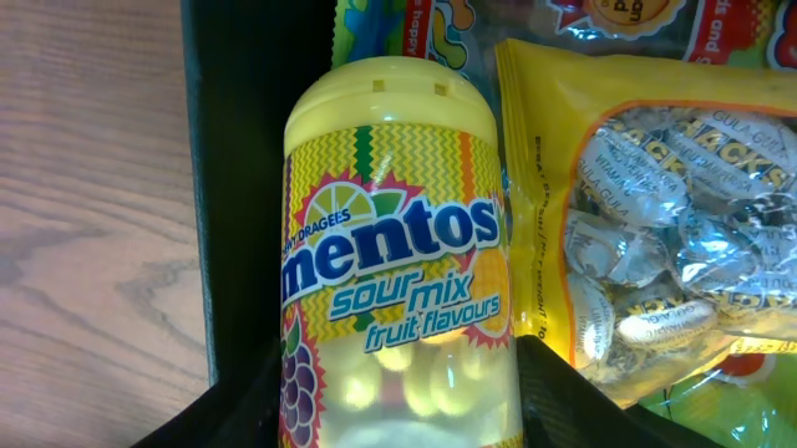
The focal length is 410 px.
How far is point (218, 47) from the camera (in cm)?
8.1
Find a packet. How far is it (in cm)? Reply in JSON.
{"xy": [651, 248], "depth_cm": 8.8}
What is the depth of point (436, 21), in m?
0.114
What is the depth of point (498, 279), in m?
0.079
